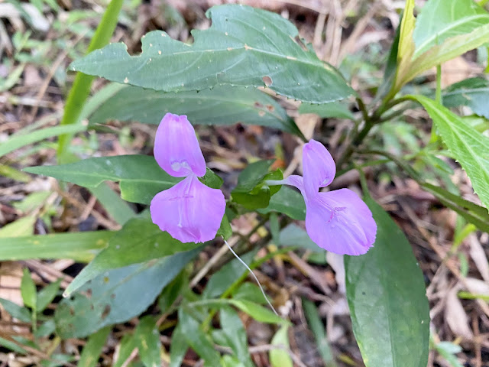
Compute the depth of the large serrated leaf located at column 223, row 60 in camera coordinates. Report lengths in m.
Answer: 0.136 m
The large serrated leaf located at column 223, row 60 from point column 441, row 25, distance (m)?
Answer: 0.072 m
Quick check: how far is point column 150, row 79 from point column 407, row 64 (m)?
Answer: 0.070 m
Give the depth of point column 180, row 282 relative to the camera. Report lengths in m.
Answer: 0.181 m
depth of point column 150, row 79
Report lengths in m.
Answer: 0.129 m
